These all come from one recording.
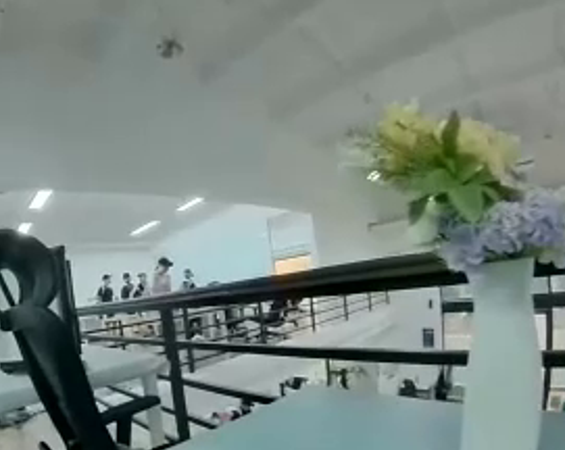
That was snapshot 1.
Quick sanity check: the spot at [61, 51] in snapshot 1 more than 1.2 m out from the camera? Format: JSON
{"answer": true}
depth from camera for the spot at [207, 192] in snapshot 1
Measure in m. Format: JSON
{"answer_m": 4.16}
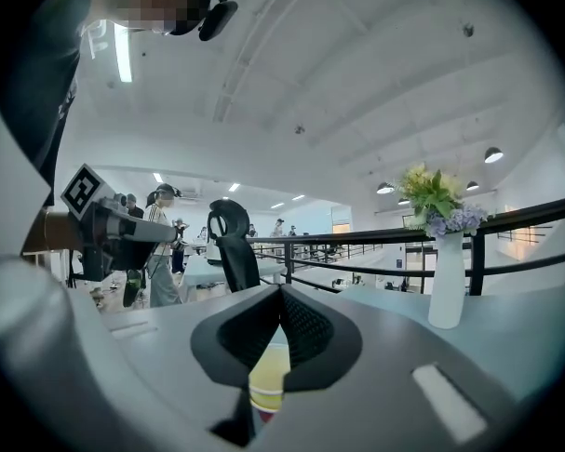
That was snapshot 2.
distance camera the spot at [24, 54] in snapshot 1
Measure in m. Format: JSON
{"answer_m": 2.25}
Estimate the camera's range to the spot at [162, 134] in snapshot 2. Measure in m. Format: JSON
{"answer_m": 1.89}
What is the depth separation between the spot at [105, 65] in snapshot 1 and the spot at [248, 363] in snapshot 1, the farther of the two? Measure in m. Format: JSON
{"answer_m": 0.86}
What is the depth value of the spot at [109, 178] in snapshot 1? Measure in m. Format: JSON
{"answer_m": 3.03}
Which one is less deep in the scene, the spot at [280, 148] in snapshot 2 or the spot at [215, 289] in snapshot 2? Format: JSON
{"answer": "spot at [215, 289] in snapshot 2"}
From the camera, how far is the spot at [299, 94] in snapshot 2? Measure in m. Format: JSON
{"answer_m": 2.04}
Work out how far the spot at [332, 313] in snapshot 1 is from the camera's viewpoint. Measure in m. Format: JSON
{"answer_m": 5.53}
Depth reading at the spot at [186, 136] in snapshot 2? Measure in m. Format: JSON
{"answer_m": 2.15}
